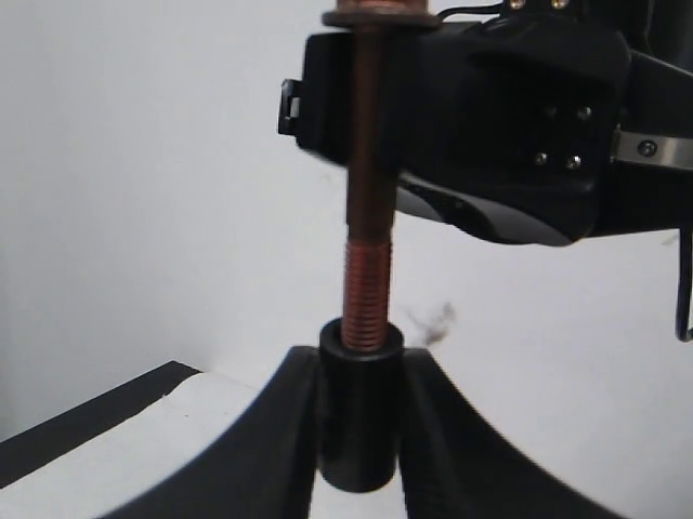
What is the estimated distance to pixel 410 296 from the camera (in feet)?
2.336

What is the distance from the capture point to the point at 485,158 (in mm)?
112

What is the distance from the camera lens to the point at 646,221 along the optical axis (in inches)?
5.68

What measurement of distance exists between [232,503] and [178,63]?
2.722ft

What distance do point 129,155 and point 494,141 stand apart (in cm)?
85.5

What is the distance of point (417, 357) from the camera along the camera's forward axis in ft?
0.357

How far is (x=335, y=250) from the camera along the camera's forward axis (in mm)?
756

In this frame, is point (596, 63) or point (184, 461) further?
point (184, 461)

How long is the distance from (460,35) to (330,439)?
81 mm

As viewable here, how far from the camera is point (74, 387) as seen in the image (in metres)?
1.001

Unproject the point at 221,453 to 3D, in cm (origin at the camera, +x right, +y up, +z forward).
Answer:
(-1.7, -3.0, 7.5)

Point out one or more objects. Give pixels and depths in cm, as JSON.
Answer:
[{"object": "copper bolt", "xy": [369, 217], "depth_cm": 9.9}, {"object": "short black sleeve", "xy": [361, 417], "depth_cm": 10.3}]

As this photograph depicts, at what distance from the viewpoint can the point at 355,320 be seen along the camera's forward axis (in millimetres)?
104

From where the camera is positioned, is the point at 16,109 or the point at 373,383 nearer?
the point at 373,383

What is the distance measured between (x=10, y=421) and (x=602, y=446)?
107.1 cm

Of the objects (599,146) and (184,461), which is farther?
(184,461)

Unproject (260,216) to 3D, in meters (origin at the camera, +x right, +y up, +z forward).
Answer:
(-0.130, 0.029, 0.797)

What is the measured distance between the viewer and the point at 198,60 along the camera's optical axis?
0.786 metres
